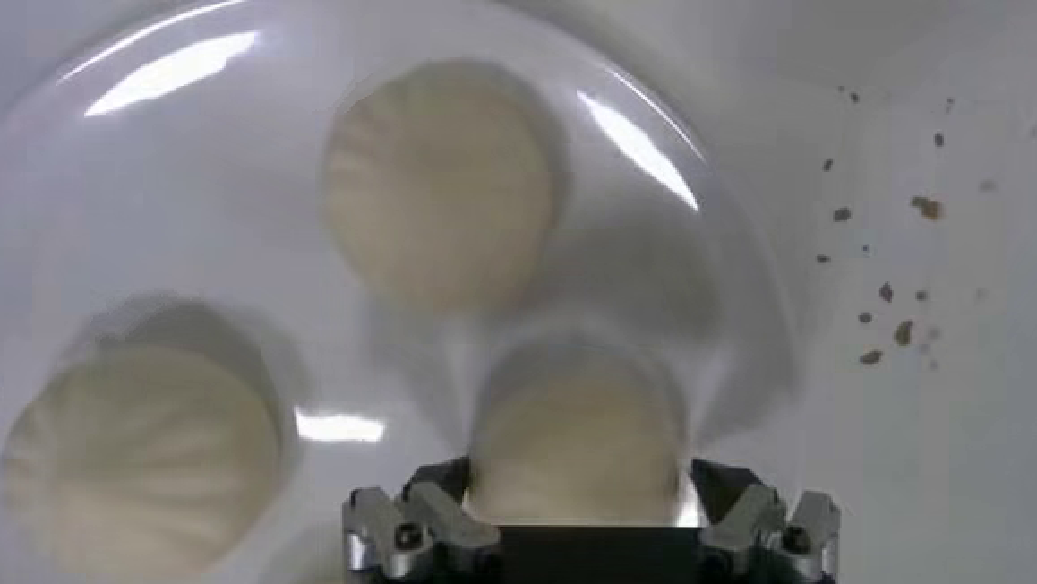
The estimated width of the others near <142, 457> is 0.09 m.
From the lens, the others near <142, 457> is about 0.21 m away.
